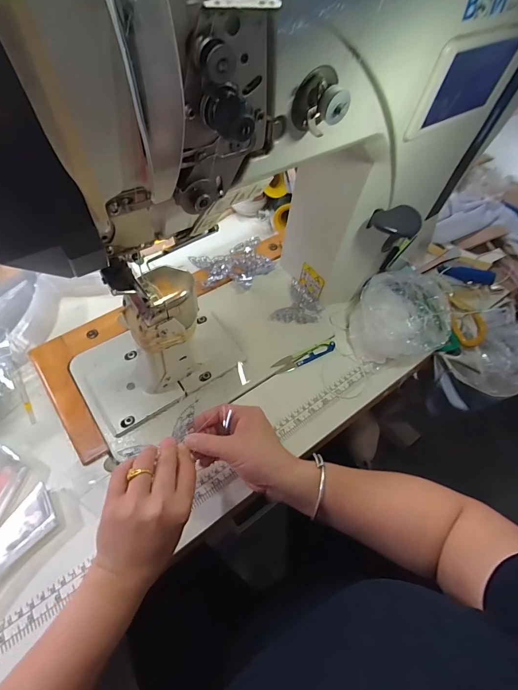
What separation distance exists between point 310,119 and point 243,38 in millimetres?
68

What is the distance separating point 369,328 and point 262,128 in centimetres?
32.5

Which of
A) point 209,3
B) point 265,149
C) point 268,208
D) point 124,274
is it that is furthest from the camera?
point 268,208

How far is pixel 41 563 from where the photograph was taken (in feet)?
1.242

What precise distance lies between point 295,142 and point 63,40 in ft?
0.511

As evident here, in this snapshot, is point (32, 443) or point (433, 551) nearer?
point (433, 551)

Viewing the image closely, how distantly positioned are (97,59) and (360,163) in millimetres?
298

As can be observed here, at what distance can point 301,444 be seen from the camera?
2.238ft

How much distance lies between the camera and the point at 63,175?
0.605ft

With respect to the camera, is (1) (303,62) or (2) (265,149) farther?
(2) (265,149)

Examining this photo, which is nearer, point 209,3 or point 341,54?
point 209,3

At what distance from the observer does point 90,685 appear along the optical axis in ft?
0.913

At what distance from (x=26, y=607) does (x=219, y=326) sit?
376mm

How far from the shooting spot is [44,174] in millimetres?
179

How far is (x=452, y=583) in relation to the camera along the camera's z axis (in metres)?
0.325

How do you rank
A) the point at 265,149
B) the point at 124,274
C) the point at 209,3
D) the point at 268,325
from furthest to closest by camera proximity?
the point at 268,325 → the point at 124,274 → the point at 265,149 → the point at 209,3

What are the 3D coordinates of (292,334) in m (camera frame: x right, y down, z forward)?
(0.067, -0.022, 0.701)

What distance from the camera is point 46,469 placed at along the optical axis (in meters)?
0.434

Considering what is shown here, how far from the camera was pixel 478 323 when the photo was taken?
0.552m

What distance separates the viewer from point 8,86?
0.148m

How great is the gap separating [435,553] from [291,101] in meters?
0.406

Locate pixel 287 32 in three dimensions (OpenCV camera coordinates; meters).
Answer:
(0.017, -0.176, 0.193)

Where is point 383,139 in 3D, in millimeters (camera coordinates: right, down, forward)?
(117, -193, 321)
